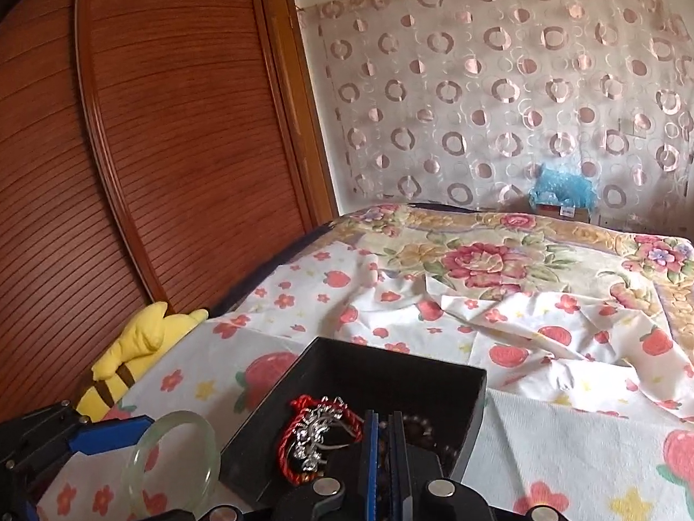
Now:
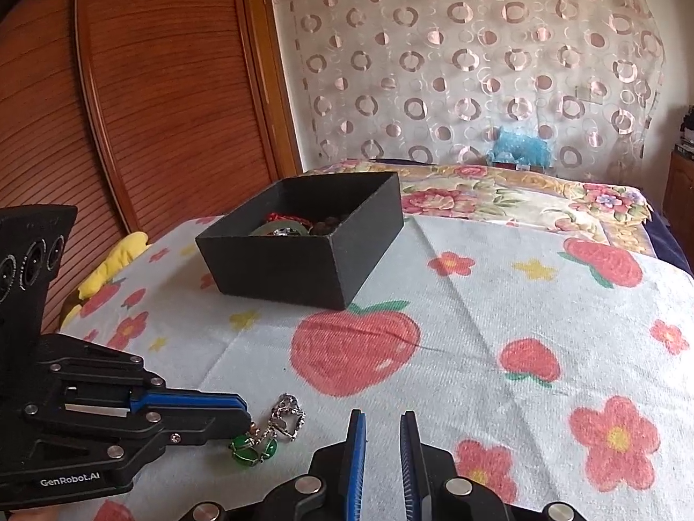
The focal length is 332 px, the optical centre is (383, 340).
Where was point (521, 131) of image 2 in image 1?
[564, 169]
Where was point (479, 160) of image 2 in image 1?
[521, 200]
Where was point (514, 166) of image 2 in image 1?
[559, 210]
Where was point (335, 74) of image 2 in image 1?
[369, 105]
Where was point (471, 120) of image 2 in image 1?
[512, 156]
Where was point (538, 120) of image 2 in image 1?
[581, 156]
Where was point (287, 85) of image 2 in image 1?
[319, 113]
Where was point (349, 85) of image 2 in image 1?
[384, 117]
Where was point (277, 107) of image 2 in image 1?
[309, 139]
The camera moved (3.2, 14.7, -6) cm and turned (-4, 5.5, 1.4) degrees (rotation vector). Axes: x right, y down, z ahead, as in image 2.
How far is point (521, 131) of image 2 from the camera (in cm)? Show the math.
In image 1: (564, 169)
Lens distortion: too large to triangulate
Depth by eye ~ 153.2 cm
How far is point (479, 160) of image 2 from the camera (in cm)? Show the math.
In image 1: (521, 200)
Lens distortion: too large to triangulate
Depth by eye ~ 175.1 cm
